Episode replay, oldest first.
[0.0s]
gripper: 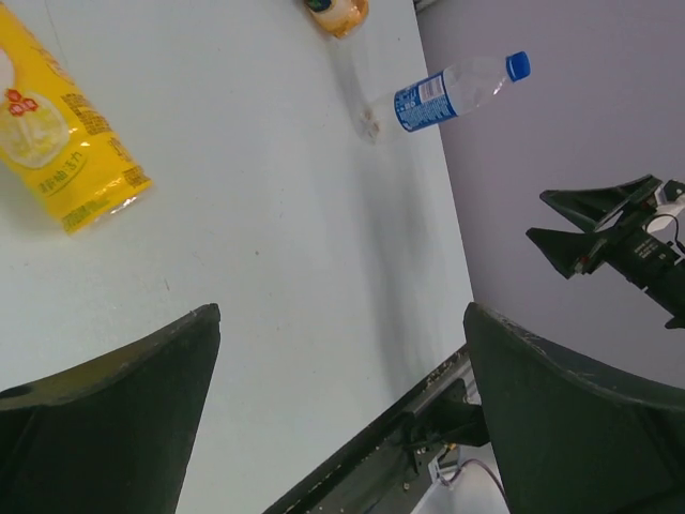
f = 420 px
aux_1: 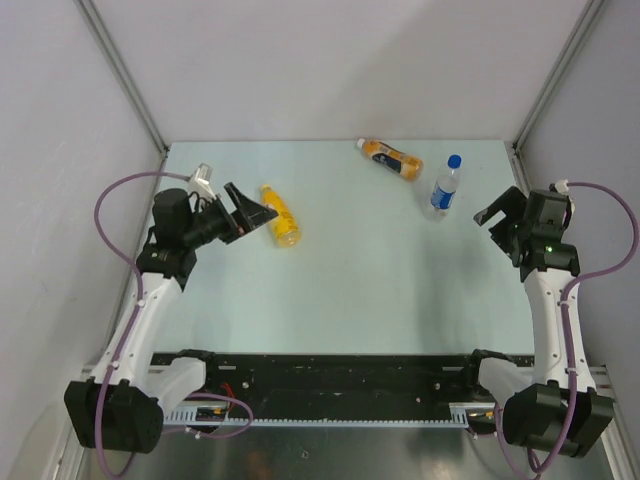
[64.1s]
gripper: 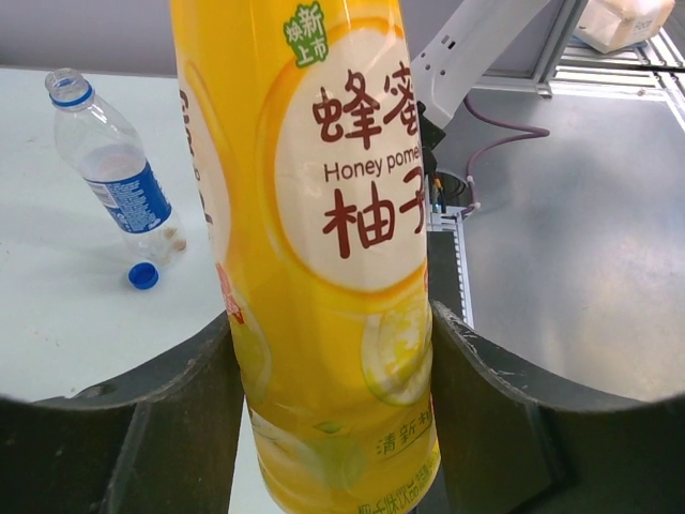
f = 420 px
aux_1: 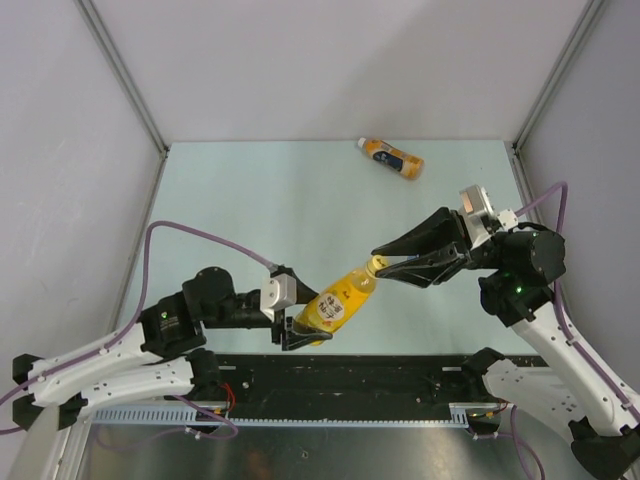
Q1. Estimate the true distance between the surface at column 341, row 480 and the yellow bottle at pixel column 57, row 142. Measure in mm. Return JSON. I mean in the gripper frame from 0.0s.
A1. {"value_mm": 441}

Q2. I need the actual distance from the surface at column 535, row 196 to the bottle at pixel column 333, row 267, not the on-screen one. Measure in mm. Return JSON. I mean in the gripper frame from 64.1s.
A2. {"value_mm": 562}

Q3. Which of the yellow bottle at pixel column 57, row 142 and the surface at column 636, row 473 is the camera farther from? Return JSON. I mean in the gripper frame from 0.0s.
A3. {"value": "yellow bottle at pixel column 57, row 142"}

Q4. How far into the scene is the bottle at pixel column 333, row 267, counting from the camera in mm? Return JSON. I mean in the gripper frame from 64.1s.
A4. {"value_mm": 89}

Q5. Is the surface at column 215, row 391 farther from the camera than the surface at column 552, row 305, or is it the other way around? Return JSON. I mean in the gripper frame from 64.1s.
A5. {"value": "surface at column 552, row 305"}

